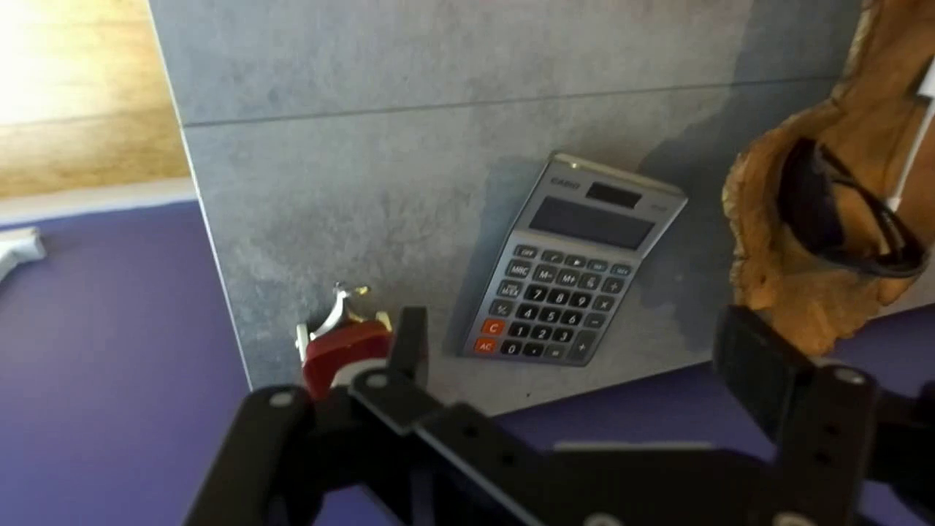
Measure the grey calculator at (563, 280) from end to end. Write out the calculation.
Physical size ≈ 13.7 cm
Endpoints: (520, 360), (622, 171)
Size in the image = √((622 − 520)² + (360 − 171)²) = 215 px
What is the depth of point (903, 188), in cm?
38.5
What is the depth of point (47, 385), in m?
0.491
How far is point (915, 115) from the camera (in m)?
0.371
